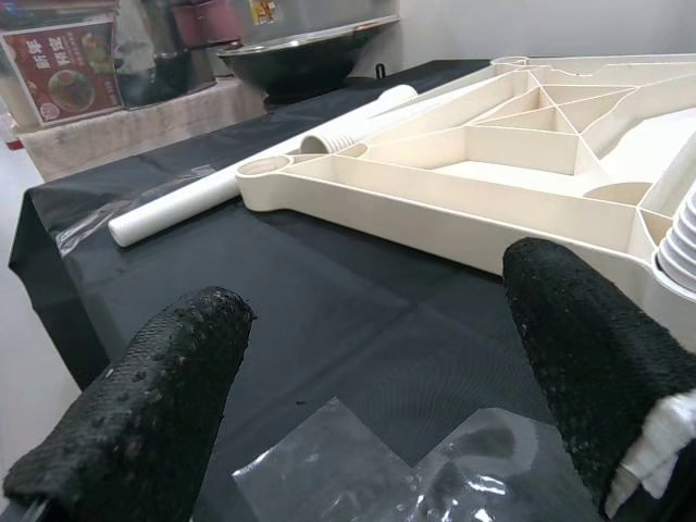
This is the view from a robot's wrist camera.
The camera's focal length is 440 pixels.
measured depth of the point at (465, 148)	42.5 cm
the point at (370, 344) depth estimate	23.7 cm
depth to the point at (321, 411)	20.3 cm
distance from camera to the point at (296, 271)	31.1 cm
sensor-to-point at (168, 131) distance	111.6 cm
distance from camera to the point at (343, 191)	33.9 cm
range to the point at (71, 256)	39.1 cm
